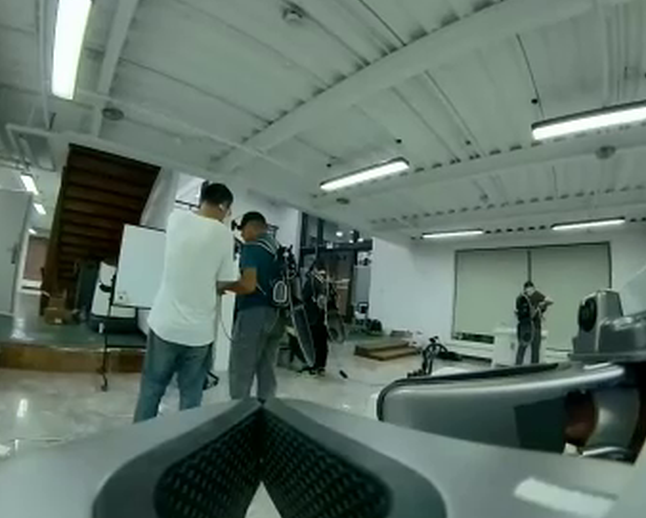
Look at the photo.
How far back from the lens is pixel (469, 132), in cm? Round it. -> 272 centimeters
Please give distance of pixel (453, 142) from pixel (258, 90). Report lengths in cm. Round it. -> 208 centimeters
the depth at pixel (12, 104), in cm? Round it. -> 171 centimeters
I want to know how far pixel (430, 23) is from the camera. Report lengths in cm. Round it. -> 155 centimeters
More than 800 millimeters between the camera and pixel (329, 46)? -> Yes
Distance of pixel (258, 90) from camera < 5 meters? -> Yes
